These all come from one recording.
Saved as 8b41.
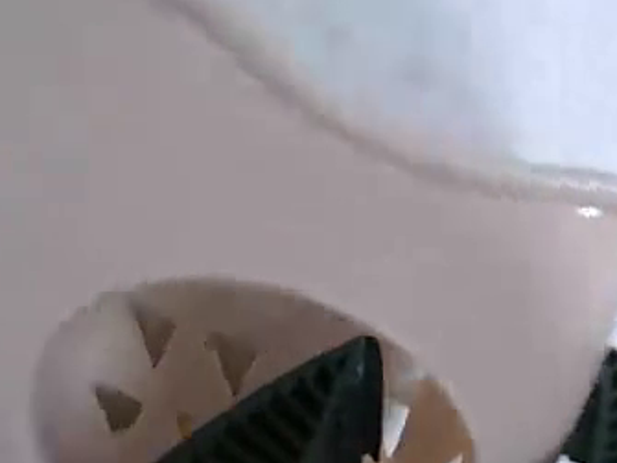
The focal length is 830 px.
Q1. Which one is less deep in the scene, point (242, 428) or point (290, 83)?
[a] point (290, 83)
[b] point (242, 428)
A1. [b]

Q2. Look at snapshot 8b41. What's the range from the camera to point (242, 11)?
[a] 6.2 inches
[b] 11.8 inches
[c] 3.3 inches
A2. [a]

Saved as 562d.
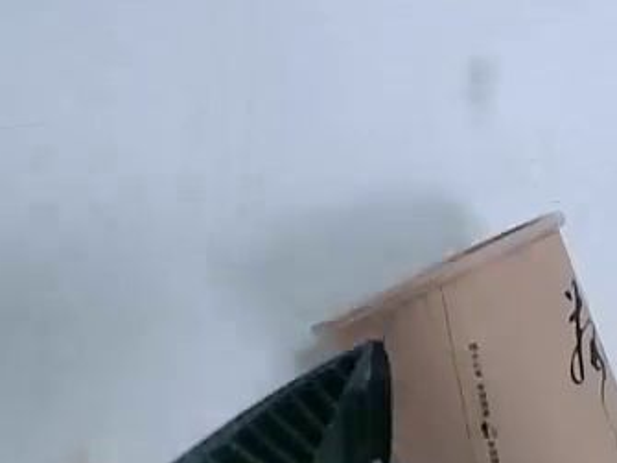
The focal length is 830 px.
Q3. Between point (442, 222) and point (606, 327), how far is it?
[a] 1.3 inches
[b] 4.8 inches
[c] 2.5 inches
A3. [c]

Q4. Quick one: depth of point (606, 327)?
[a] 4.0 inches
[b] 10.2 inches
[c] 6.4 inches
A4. [b]

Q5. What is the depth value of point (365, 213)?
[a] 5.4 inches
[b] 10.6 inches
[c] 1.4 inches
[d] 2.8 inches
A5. [b]

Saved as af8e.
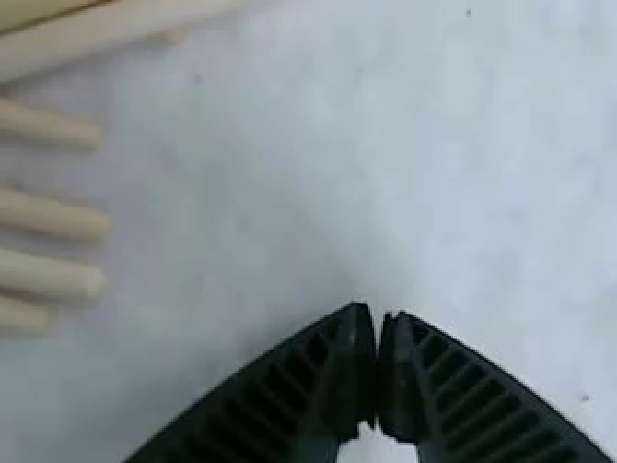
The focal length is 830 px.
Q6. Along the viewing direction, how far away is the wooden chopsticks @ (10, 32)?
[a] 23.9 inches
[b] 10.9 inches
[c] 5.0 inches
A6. [c]

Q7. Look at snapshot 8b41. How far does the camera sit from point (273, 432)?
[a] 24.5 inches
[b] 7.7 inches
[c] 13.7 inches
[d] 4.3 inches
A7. [d]

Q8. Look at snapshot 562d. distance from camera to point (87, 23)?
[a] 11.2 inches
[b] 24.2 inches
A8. [a]

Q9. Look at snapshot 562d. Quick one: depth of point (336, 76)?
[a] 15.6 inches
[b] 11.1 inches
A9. [b]

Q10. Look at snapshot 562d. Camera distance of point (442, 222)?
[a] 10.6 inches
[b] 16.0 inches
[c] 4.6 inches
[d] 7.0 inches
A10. [a]

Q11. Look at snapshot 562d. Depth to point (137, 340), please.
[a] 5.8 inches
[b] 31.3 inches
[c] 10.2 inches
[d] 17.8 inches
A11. [c]

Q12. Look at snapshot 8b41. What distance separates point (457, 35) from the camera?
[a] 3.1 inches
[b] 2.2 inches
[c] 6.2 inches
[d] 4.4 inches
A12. [c]

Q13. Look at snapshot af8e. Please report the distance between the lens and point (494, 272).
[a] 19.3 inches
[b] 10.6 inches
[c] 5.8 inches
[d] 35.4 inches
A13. [c]

